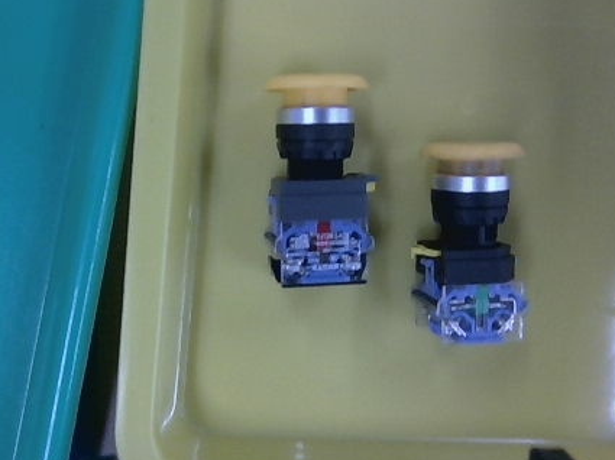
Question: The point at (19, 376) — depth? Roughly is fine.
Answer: It's 25 centimeters away.

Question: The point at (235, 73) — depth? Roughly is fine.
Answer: It's 26 centimeters away.

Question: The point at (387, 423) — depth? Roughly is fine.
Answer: It's 29 centimeters away.

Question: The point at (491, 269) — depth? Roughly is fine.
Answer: It's 26 centimeters away.

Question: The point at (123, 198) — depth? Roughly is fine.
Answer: It's 24 centimeters away.

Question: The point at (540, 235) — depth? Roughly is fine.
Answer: It's 29 centimeters away.

